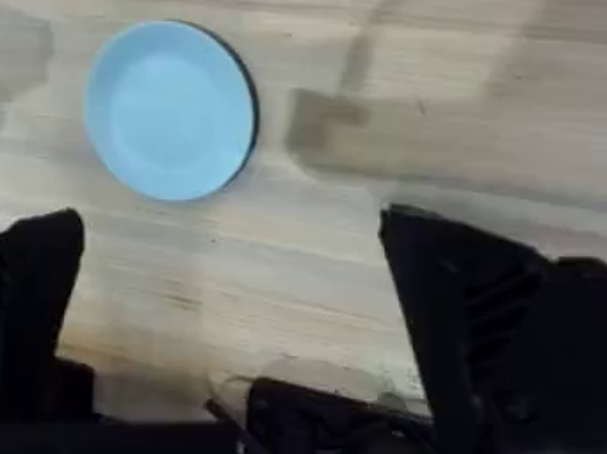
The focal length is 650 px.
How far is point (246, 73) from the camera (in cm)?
39.3
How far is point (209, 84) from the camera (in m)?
0.398
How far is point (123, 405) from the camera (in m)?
0.493
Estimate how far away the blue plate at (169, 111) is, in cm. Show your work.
Actual size ≈ 11.3 cm
Edges: (171, 22), (171, 200)
Size in the image = 200 - 22 = 178 px
Depth = focal length × actual size / size in the image = 650 × 11.3 / 178 = 41.3 cm
